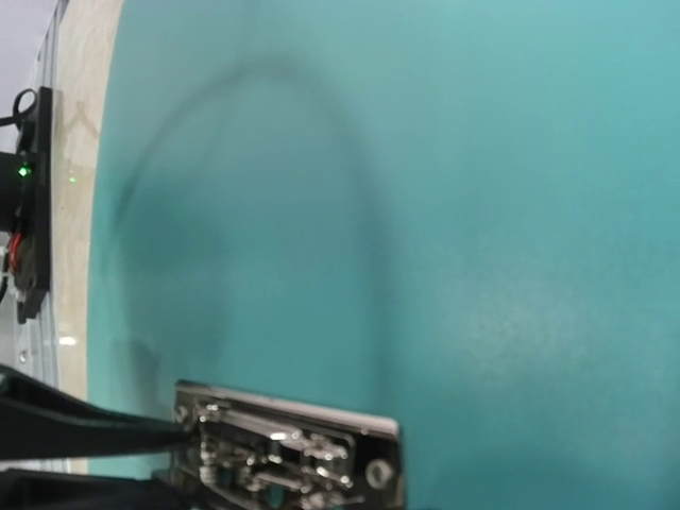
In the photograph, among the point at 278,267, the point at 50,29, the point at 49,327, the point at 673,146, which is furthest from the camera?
the point at 50,29

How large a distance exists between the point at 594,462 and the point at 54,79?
0.500 meters

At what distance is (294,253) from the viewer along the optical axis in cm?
13.1

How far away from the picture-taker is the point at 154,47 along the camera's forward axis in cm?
22.9

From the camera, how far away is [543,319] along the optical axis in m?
0.080

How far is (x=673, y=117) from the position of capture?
67mm

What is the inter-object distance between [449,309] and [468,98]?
3.9 centimetres

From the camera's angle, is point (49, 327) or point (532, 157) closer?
point (532, 157)

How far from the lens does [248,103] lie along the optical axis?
0.157 m

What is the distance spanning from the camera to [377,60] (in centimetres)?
11.5

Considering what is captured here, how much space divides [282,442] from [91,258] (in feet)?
0.597

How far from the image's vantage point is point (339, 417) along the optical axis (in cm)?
11.2

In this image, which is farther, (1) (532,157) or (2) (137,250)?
(2) (137,250)

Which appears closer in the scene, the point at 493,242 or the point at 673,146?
the point at 673,146

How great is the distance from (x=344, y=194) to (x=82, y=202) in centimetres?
23.7

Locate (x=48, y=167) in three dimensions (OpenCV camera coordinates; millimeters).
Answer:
(-226, -69, 395)

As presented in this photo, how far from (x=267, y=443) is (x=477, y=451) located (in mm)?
59

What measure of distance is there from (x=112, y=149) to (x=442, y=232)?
0.213 metres

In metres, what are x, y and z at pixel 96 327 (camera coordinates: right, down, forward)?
(-0.114, 0.035, 0.245)

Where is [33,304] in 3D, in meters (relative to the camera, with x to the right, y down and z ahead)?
(-0.216, 0.035, 0.358)

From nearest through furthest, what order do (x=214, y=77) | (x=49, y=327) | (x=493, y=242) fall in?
1. (x=493, y=242)
2. (x=214, y=77)
3. (x=49, y=327)

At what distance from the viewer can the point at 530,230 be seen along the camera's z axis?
84 millimetres

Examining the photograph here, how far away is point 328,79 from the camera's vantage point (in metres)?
0.128
